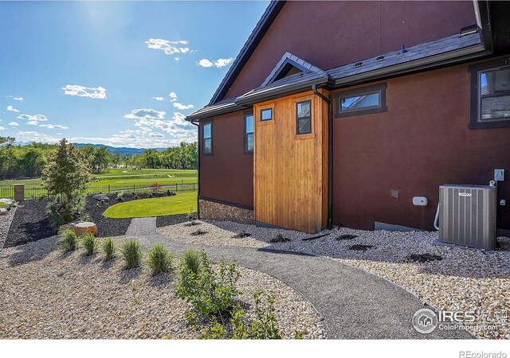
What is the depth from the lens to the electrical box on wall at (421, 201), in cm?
576.6
